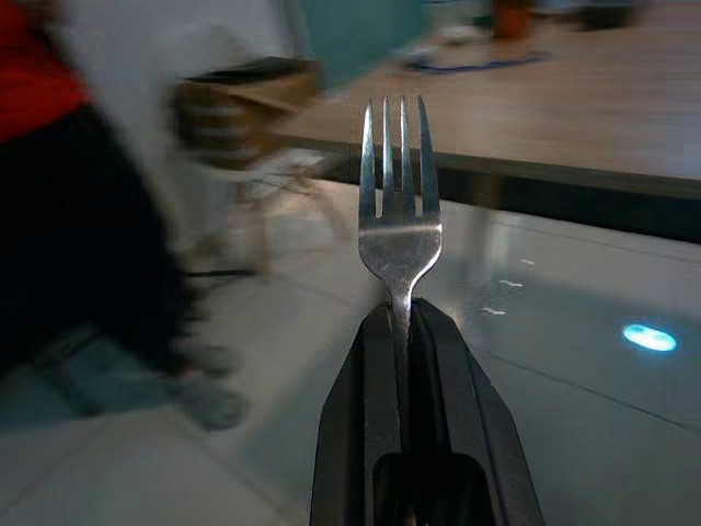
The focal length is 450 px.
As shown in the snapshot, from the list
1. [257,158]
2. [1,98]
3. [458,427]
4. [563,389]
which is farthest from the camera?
[257,158]

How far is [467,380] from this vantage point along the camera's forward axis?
76 millimetres

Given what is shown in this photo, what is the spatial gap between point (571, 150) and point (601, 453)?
721 mm

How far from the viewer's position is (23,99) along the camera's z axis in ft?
2.634

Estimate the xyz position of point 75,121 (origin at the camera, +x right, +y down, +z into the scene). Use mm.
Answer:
(-531, -258, 848)

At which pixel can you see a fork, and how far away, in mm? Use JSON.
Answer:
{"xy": [399, 208], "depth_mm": 122}

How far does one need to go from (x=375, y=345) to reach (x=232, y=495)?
97.5 cm

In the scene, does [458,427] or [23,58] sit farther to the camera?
[23,58]

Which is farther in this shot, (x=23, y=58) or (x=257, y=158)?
(x=257, y=158)

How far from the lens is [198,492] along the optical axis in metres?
0.913

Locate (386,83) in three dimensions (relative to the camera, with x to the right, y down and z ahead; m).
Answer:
(0.055, -0.274, 0.707)

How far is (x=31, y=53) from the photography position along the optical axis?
818 millimetres

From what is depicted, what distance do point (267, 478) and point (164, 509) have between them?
21.1 cm

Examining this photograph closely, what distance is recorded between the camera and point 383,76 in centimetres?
74.3

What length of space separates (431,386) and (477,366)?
10 millimetres

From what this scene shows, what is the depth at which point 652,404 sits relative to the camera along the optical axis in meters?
0.912

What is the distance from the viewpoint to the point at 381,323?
8.7 cm

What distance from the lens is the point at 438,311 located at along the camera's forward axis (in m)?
0.095
